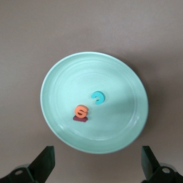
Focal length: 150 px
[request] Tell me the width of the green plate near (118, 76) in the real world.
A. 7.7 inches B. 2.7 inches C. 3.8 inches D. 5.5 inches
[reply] A
